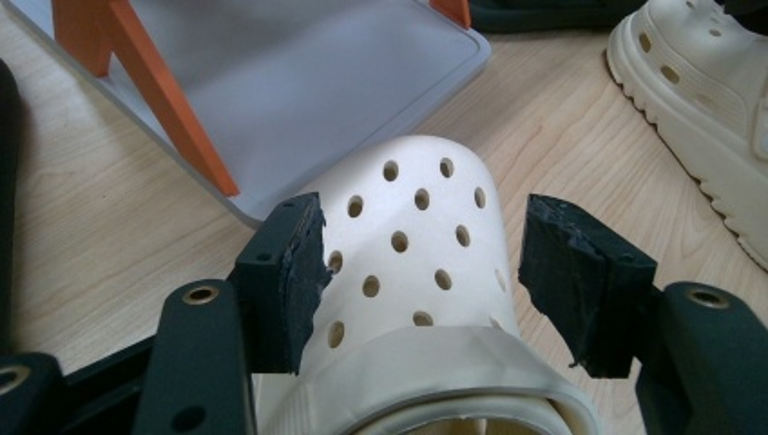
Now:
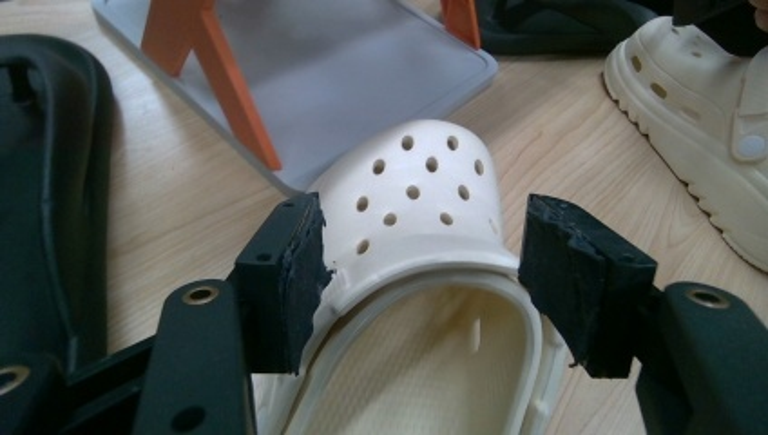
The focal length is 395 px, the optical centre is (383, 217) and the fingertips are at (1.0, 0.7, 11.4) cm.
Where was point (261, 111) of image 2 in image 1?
[205, 121]
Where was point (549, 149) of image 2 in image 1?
[551, 146]
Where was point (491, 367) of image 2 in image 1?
out of view
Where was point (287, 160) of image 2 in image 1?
[244, 182]
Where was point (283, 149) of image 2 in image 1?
[239, 168]
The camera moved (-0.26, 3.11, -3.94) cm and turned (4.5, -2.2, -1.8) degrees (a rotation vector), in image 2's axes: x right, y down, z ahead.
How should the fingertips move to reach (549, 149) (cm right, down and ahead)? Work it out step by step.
In image 1: (551, 146)
Lens distortion: small
Corrected for the turn = (551, 146) rotated by (-4.5, 2.2, 1.8) degrees = (569, 182)
Disparity in y = 182 - 149 = 33 px
Pixels from centre = 182 - 217 = -35 px
Depth = (focal length · move down - pixels from centre · move ahead) / disparity = (395 · 3.11 - (-35) · (-3.94)) / 33 = (1228.45 - 137.9) / 33 = 1090.55 / 33 = 33.0 cm
Right of the camera = (x - centre x) · depth / focal length = (549 - 383) · 33.0 / 395 = 13.9 cm
Down from the camera = (y - centre y) · depth / focal length = (149 - 217) · 33.0 / 395 = -5.7 cm
Offset = (right, down, depth) - fingertips = (13.9, -5.7, 33.0) - (1.0, 0.7, 11.4) = (12.9, -6.4, 21.6) cm
Is that point where the fingertips would close? no
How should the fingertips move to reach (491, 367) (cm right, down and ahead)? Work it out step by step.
In image 1: out of view, so can't triangulate
Depth by eye ≈ 16.1 cm
Right of the camera = (x - centre x) · depth / focal length = (491 - 383) · 16.1 / 395 = 4.4 cm
Down from the camera = (y - centre y) · depth / focal length = (367 - 217) · 16.1 / 395 = 6.1 cm
Offset = (right, down, depth) - fingertips = (4.4, 6.1, 16.1) - (1.0, 0.7, 11.4) = (3.4, 5.4, 4.7) cm
Is that point where the fingertips would close? no
